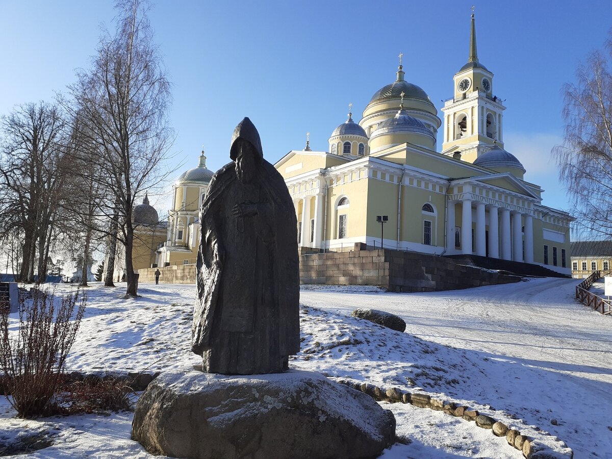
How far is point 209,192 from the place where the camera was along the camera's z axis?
4484 mm

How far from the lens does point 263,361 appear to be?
4098 millimetres

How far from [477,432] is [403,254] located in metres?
19.1

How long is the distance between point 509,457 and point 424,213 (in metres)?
31.5

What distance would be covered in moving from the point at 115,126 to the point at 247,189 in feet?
46.0

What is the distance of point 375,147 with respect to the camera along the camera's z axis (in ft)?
130

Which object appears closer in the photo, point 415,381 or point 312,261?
point 415,381

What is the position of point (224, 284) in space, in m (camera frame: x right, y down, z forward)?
(-0.72, 0.48, 4.16)

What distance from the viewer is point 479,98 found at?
47.5 m

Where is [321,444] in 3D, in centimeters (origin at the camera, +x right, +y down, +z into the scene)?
(11, 161, 356)

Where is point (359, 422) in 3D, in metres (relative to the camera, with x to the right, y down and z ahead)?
(0.43, 1.56, 3.84)

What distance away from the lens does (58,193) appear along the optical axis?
1692 centimetres

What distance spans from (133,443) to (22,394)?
1529 mm

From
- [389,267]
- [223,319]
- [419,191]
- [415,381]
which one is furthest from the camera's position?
[419,191]

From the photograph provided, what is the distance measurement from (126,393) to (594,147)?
19141mm

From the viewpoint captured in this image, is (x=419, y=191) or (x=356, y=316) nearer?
(x=356, y=316)

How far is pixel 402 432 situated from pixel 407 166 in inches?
1200

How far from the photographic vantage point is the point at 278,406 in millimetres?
3525

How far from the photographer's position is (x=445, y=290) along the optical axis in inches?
974

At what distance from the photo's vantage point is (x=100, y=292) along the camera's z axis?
18031 millimetres

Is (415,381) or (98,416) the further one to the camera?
(415,381)

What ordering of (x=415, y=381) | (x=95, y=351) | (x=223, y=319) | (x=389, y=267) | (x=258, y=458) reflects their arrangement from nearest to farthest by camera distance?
1. (x=258, y=458)
2. (x=223, y=319)
3. (x=415, y=381)
4. (x=95, y=351)
5. (x=389, y=267)

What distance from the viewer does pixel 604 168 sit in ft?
60.0
